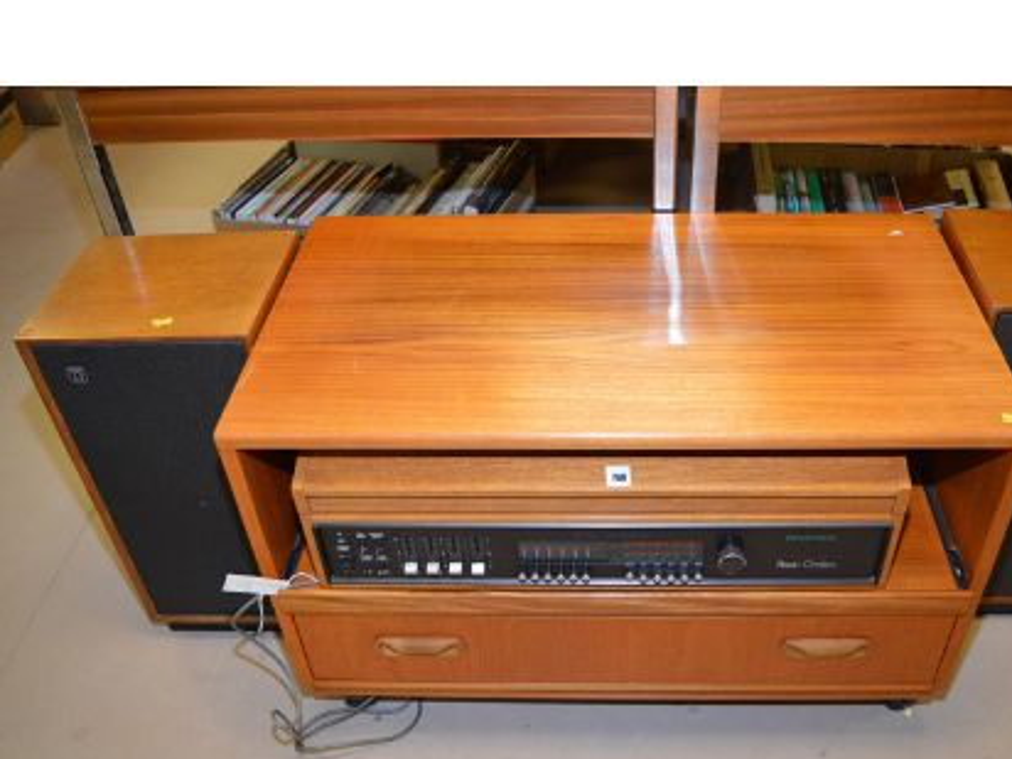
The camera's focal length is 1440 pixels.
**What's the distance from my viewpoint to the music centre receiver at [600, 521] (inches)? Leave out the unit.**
58.9

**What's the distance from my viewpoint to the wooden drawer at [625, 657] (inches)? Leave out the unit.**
64.0

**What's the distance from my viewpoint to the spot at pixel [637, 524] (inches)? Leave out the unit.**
58.9

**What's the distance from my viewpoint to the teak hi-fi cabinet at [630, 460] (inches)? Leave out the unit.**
58.9

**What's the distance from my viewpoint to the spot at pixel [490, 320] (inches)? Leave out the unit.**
60.7

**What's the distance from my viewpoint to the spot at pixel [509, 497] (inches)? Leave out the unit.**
58.4

